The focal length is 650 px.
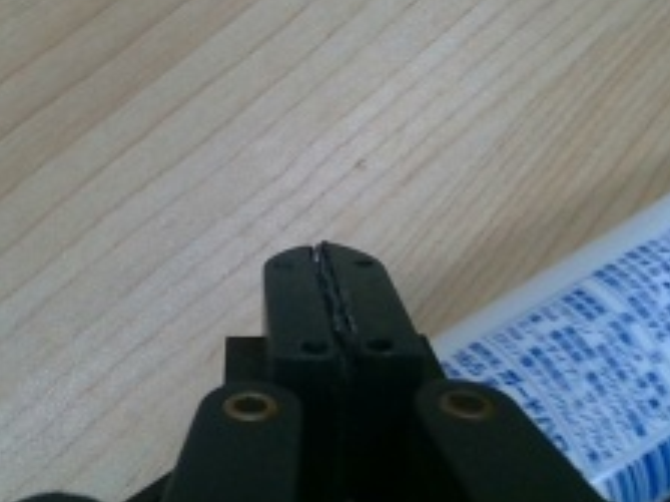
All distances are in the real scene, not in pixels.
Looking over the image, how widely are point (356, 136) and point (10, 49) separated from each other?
3.11 inches

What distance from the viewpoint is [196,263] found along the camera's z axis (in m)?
0.132

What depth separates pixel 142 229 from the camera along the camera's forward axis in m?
0.132

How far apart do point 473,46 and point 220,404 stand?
115 millimetres

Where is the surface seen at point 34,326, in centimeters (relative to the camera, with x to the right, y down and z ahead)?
(-6.0, 1.5, 12.3)

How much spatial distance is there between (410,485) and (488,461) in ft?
0.048

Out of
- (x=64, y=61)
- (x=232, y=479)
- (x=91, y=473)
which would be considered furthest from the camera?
(x=64, y=61)

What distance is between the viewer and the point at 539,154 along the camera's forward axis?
15.1 centimetres

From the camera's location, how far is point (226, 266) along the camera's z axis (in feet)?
0.436

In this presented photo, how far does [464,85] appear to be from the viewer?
0.153m

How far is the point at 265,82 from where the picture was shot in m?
0.145

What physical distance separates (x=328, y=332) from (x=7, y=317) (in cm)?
7.6

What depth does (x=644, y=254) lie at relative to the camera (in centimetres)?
13.8

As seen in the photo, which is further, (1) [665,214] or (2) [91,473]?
(1) [665,214]

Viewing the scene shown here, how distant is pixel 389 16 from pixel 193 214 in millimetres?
66

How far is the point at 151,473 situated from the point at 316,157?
0.240 ft

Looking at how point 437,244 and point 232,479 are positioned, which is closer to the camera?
point 232,479

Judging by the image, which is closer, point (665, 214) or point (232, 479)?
point (232, 479)

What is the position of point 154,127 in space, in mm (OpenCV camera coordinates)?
(-39, -27, 138)

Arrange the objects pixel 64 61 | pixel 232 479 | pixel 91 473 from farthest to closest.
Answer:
pixel 64 61 → pixel 91 473 → pixel 232 479

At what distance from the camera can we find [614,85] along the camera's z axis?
0.159m

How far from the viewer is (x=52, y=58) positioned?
0.139 m

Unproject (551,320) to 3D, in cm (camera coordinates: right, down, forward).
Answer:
(4.1, 1.3, 13.2)
